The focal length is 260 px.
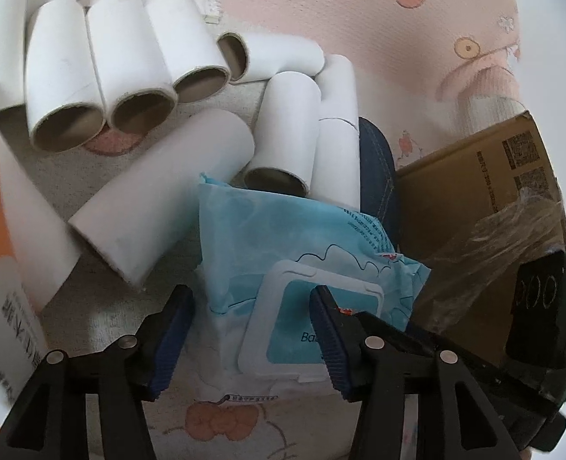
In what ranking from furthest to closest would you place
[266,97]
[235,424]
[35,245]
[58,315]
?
[266,97]
[235,424]
[58,315]
[35,245]

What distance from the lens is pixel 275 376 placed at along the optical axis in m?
0.122

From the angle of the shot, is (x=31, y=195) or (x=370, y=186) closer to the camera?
(x=31, y=195)

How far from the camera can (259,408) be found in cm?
15.7

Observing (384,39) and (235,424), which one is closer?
(235,424)

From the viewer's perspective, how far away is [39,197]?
75 millimetres

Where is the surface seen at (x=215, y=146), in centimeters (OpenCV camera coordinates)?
(-3.5, -4.4, 13.1)

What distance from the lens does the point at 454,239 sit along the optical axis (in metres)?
0.237

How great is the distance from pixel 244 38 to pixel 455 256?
0.282 meters

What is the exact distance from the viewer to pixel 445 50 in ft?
1.297

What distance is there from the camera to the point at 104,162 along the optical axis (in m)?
0.128

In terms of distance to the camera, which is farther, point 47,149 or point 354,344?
point 47,149

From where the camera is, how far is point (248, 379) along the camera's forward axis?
4.57 inches

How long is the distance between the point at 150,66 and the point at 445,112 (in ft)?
2.069

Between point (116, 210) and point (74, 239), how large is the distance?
25mm

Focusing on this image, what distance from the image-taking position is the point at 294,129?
0.178m

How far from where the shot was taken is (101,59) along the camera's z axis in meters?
0.099

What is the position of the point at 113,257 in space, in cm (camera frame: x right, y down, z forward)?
(-6.7, 1.2, 9.0)

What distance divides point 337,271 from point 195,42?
167 millimetres

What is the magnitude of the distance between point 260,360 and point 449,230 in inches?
9.19

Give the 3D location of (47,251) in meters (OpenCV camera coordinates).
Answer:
(-0.092, 0.010, 0.073)

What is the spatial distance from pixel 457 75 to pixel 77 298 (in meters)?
0.737

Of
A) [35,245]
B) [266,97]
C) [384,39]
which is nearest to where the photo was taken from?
[35,245]
